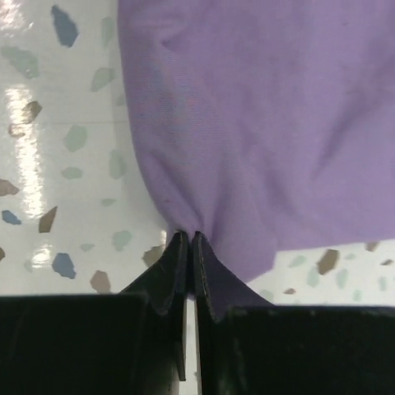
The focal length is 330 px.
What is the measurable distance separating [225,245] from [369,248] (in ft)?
0.40

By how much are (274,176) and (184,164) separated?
2.39 inches

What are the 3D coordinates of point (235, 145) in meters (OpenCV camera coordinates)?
(0.023, -0.031, 0.193)

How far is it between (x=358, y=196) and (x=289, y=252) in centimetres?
6.0

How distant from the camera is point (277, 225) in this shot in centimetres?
21.5

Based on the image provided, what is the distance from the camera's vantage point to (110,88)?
179 mm

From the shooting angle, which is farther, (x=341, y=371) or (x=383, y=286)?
(x=383, y=286)

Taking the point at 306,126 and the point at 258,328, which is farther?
the point at 306,126

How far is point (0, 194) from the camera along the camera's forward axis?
180 millimetres

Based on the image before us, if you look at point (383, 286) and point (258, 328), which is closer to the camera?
point (258, 328)

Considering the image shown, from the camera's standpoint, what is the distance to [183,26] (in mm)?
169

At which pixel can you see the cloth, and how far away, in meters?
(293, 107), 0.194 meters

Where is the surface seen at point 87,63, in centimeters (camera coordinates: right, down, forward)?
(-5.9, -7.2, 17.3)

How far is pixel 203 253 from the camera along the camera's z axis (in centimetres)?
11.5

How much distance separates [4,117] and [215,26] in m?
0.12

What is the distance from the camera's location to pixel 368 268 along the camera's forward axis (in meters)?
0.25

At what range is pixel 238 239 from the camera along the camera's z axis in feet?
0.66

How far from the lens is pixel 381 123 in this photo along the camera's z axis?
206 millimetres
